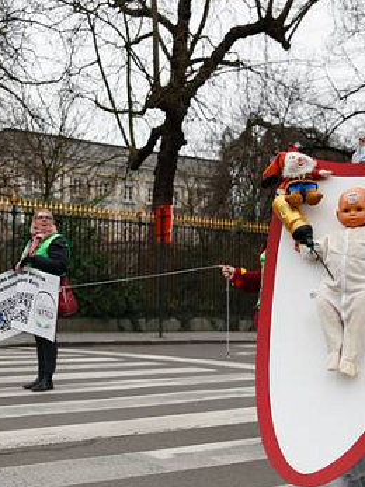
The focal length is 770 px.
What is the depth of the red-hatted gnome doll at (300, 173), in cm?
346.3
